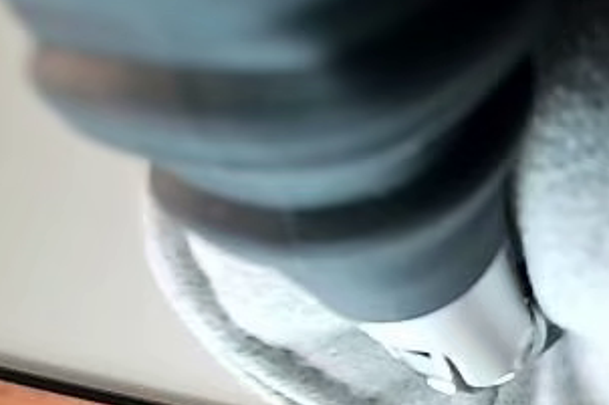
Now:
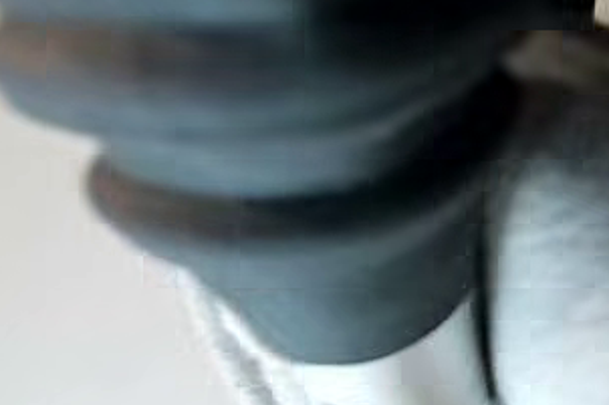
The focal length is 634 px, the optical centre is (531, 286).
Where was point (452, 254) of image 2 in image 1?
on the gripper
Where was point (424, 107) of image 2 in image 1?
on the gripper
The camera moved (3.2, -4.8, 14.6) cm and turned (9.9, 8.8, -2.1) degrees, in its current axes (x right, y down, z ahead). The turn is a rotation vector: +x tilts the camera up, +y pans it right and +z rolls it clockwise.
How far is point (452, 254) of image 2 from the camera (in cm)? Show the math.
Same point in image 1: it moves with the camera, so can't triangulate
Depth ≈ 8.0 cm
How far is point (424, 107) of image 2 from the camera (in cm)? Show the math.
Same point in image 1: it moves with the camera, so can't triangulate
Depth ≈ 6.5 cm
